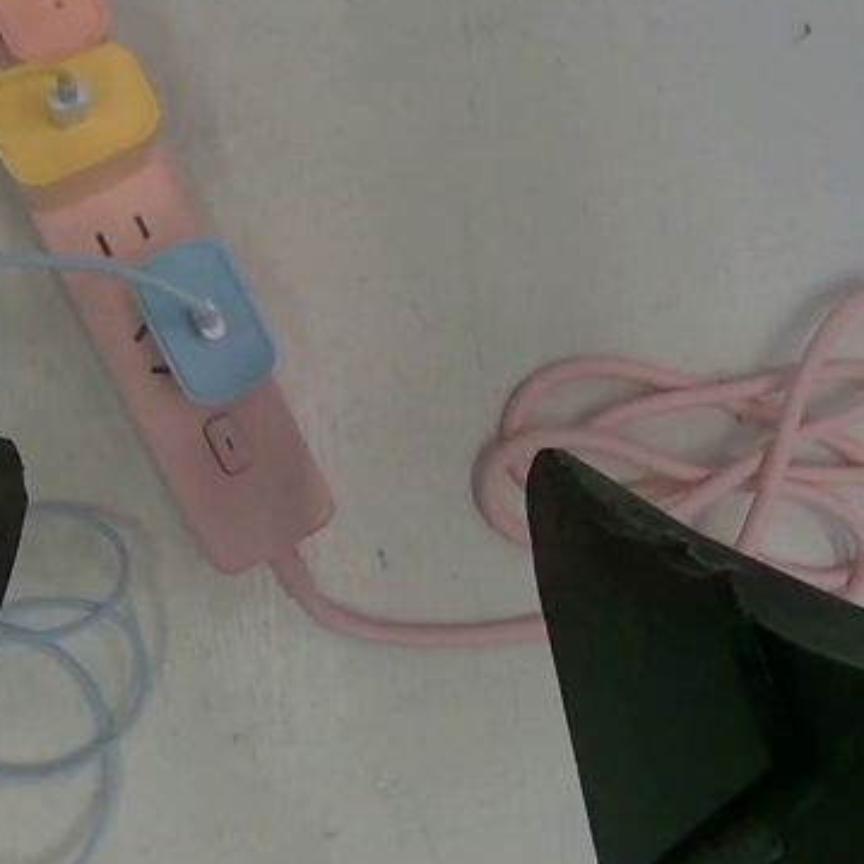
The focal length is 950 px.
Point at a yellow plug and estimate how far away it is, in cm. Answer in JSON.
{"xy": [73, 128], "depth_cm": 24.3}
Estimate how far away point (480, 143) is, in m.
0.34
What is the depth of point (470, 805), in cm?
33.3
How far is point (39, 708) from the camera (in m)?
0.31
